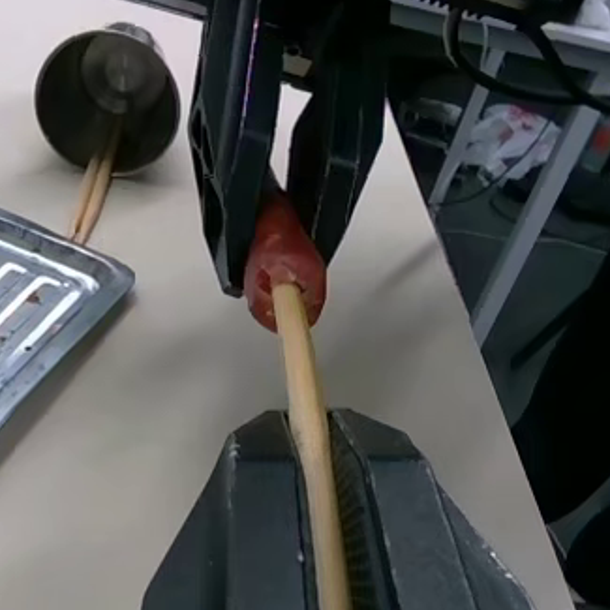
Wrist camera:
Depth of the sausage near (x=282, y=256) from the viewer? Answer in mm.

approximately 138 millimetres

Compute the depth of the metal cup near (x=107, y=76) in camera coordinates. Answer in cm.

approximately 32 centimetres

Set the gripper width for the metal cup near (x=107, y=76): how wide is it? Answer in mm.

approximately 60 millimetres

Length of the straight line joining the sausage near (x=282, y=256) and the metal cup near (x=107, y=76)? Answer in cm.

approximately 22 centimetres

